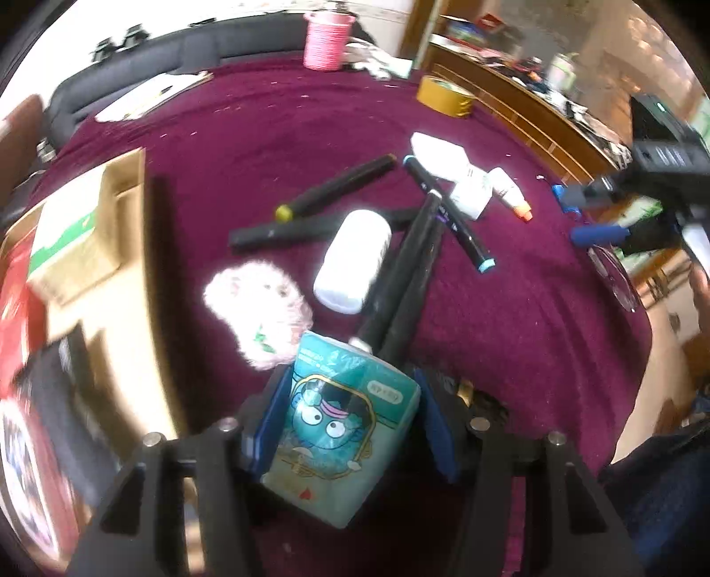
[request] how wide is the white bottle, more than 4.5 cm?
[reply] no
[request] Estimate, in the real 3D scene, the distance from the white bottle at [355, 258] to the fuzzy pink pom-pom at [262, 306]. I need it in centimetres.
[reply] 6.2
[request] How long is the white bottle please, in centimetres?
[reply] 6.7
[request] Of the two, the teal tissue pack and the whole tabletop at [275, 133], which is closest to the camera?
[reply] teal tissue pack
